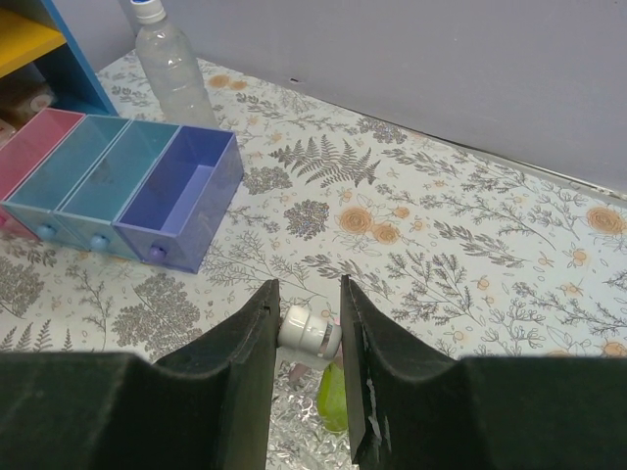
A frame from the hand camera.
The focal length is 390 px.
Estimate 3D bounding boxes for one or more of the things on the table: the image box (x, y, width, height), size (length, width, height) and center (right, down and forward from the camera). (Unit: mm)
purple plastic drawer: [114, 126, 129, 147], [180, 84, 76], [-151, -45, 465] mm

